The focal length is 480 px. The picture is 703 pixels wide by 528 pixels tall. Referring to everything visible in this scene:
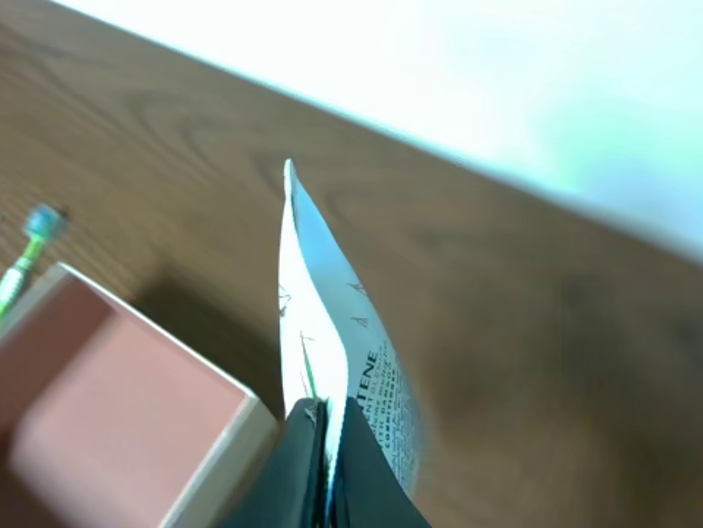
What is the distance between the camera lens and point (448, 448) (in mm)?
371

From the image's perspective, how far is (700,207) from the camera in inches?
15.66

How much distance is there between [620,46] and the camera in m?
0.330

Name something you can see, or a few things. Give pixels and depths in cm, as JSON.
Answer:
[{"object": "tube", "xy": [334, 330], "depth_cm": 9.5}]

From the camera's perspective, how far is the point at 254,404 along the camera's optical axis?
0.311 m

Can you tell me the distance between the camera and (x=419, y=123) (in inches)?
19.23

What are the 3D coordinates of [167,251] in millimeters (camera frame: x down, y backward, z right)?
(-12, -464, -184)

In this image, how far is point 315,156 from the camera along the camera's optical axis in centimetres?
51.8

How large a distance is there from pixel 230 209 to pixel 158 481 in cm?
26.1

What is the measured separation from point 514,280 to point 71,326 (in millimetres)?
390

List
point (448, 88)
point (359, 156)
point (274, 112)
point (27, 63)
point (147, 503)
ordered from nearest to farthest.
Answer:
point (147, 503), point (448, 88), point (359, 156), point (274, 112), point (27, 63)

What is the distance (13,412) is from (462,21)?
1.570 feet

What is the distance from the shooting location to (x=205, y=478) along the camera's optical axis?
293 mm

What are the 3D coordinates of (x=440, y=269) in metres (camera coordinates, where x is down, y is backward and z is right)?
(0.005, -0.447, 0.081)

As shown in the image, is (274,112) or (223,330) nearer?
(223,330)

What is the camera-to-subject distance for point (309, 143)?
0.527 meters

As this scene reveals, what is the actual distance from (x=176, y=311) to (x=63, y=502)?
0.172 metres

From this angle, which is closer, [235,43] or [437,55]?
[437,55]
